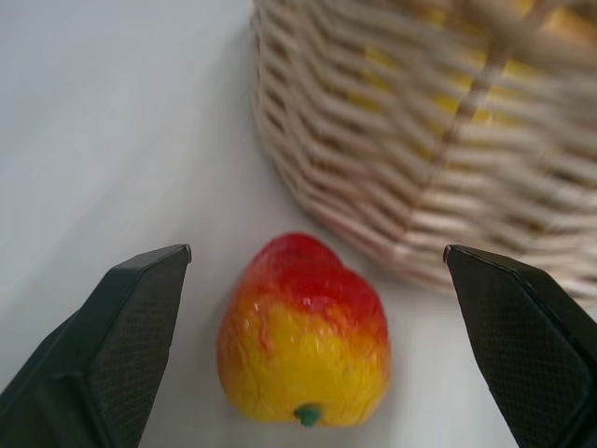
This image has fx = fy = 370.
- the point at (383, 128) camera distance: 0.11m
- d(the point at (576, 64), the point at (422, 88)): 0.03m
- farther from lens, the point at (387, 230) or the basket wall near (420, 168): the point at (387, 230)
